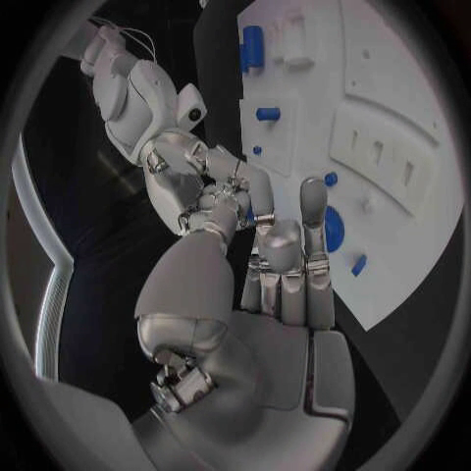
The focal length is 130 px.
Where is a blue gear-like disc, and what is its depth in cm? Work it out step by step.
Pixel: (334, 232)
Edge pixels: (334, 208), (334, 251)
Size in the image = 251 - 208 = 43 px
Actual size ≈ 4.7 cm
Distance from the camera = focal length · actual size / size in the image = 130 · 4.7 / 43 = 14.2 cm
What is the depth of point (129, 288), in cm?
65.6
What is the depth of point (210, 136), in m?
0.401
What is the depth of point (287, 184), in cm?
20.6
